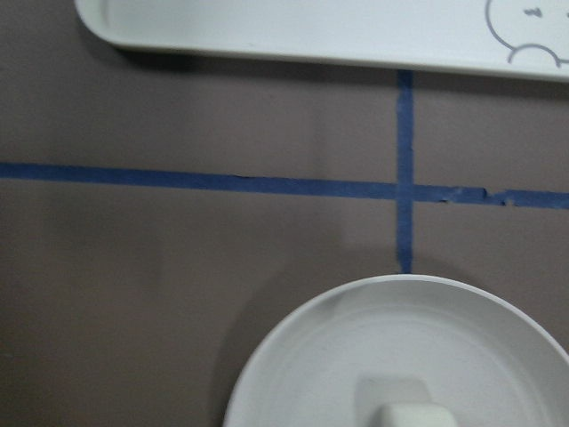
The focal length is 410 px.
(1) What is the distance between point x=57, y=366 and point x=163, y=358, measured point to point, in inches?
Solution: around 2.5 inches
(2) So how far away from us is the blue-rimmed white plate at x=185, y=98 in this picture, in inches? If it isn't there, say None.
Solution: None
